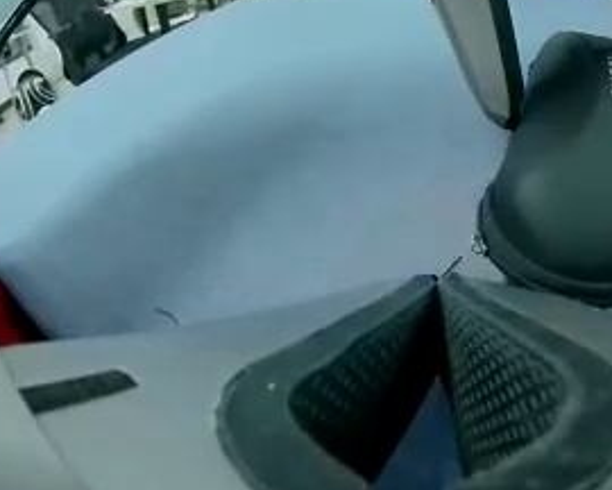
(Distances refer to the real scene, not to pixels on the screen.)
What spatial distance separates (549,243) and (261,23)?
19.35 inches

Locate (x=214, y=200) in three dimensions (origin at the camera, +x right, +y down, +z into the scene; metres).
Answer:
(-0.055, -0.024, 0.218)

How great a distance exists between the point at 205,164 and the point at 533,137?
0.213 metres

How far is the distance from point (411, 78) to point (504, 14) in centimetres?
16.8

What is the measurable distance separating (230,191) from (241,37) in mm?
310

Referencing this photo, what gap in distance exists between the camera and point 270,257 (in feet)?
0.583

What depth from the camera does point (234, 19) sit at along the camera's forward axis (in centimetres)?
49.0

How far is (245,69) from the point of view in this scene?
338 millimetres

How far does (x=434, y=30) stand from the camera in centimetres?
29.3

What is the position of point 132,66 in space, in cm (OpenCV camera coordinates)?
(-25.9, -22.1, 45.0)

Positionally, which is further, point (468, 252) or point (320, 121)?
point (320, 121)

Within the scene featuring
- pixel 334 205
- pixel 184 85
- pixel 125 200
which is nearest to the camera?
pixel 334 205

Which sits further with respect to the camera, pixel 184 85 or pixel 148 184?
pixel 184 85

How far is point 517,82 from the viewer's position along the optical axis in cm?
9.9

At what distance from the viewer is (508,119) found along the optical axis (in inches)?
4.22

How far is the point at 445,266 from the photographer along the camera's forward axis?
142mm

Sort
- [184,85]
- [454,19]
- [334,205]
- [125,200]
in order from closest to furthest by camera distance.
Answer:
1. [454,19]
2. [334,205]
3. [125,200]
4. [184,85]

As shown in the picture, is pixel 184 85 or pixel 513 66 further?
pixel 184 85

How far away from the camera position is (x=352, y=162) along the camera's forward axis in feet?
0.663

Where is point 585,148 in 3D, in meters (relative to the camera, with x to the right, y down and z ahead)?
(0.088, -0.025, 0.083)

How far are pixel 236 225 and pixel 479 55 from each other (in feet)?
0.495

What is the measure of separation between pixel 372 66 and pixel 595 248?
0.831 ft

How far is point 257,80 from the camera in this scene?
31.2cm
